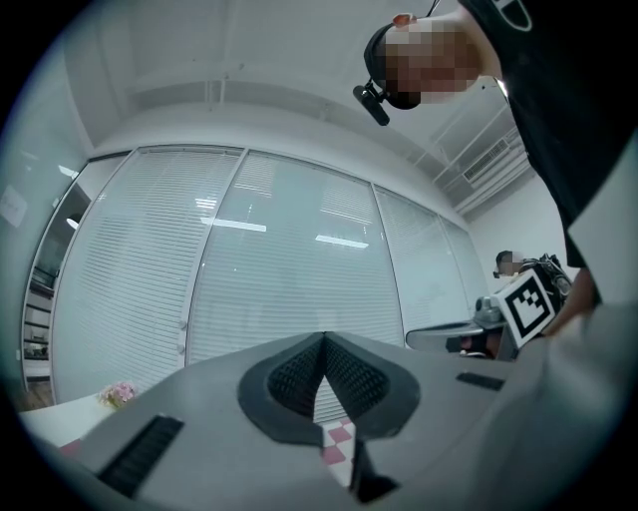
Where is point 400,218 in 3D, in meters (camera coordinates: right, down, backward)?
(0.703, -0.328, -1.202)

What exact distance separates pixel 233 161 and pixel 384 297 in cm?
134.7

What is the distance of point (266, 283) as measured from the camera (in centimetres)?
64.0

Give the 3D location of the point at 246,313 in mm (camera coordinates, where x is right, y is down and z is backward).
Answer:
(-300, 240, -562)

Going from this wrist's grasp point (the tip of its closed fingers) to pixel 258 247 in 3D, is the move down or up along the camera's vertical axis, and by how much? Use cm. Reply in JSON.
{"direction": "up", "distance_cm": 9.5}

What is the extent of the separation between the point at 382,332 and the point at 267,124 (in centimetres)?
199.2

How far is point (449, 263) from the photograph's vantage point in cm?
124.0

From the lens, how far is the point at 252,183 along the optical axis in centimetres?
84.0

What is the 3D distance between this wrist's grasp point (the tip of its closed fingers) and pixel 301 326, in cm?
57.2

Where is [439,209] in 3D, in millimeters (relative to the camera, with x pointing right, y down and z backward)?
(1586, -619, -1644)

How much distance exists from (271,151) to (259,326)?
46.53 inches

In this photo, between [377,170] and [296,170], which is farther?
[377,170]

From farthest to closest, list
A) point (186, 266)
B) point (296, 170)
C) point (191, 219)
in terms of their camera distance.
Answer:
point (296, 170) > point (191, 219) > point (186, 266)

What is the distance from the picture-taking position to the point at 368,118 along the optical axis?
151.2cm

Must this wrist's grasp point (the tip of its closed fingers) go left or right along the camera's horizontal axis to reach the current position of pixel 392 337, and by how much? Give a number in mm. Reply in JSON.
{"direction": "right", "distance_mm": 396}

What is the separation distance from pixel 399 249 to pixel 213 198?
1.253 m

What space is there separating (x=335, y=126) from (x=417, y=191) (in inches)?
52.97

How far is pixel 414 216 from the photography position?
4.313 feet

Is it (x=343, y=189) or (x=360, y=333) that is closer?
(x=360, y=333)

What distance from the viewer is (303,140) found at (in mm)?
1216

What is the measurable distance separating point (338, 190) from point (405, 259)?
0.712m

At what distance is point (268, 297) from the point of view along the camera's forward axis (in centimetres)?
61.9

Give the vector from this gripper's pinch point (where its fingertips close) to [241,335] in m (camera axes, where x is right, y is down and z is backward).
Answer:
(-0.318, 0.267, -0.410)

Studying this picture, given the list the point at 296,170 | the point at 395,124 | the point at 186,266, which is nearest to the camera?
the point at 186,266

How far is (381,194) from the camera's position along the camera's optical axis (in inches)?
49.11

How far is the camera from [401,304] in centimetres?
83.6

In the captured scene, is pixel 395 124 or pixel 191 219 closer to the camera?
pixel 191 219
